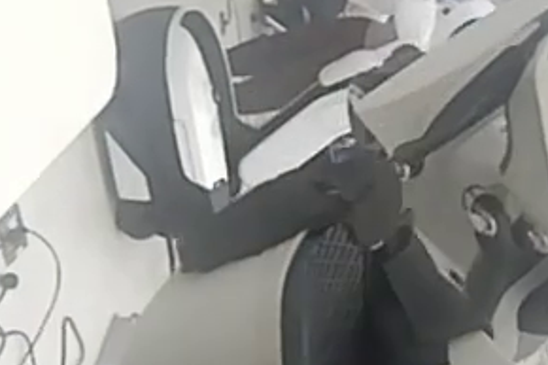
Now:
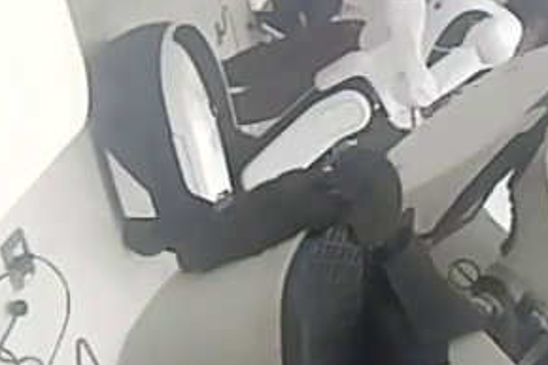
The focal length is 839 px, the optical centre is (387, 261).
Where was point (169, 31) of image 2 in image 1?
[176, 15]
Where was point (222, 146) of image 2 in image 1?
[221, 135]
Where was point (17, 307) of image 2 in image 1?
[7, 280]
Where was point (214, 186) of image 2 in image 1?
[211, 174]
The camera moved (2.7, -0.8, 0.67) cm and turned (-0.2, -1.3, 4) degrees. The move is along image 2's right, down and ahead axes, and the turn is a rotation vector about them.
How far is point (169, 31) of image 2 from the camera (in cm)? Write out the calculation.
Match in image 1: (176, 15)
Lens distortion: small
Without the rotation = (176, 15) rotated by (0.2, 1.3, -4) degrees = (179, 28)
Parallax in x = 179 - 169 = 10 px
Pixels from centre = 179 - 387 = -208 px
Depth = (focal length * move right - pixels from centre * move ahead) / parallax = (839 * 2.7 - (-208) * 0.67) / 10 = (2265.3 - (-139.36)) / 10 = 2404.66 / 10 = 240.5 cm
